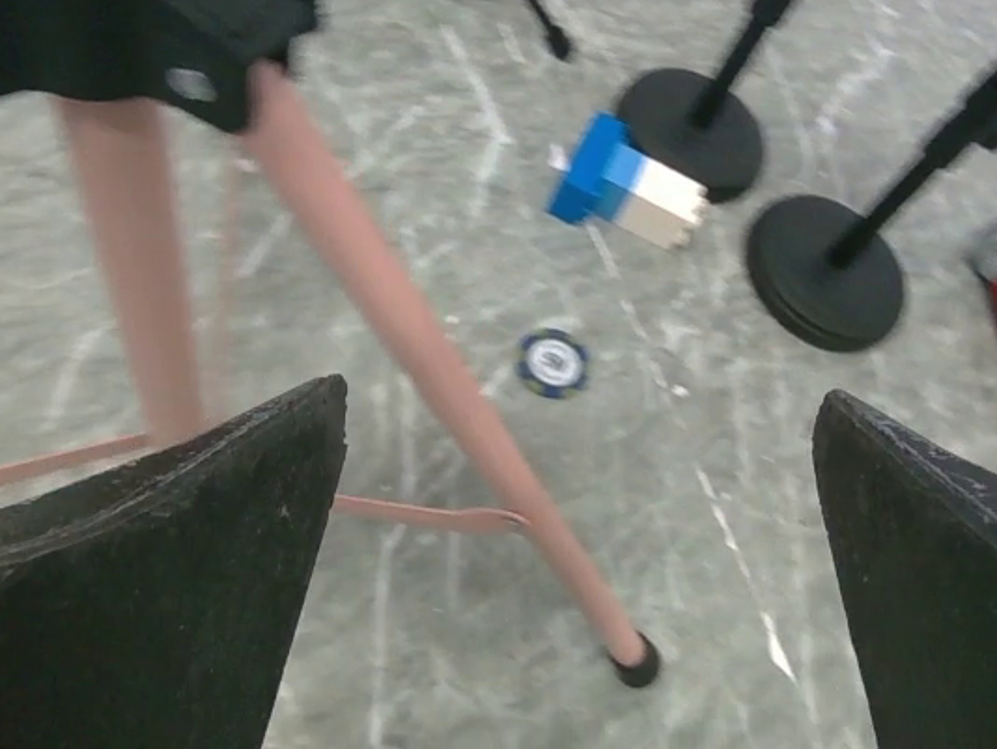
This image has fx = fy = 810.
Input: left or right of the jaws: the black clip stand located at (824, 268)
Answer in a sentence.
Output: The lateral correction needed for the black clip stand located at (824, 268) is to the right.
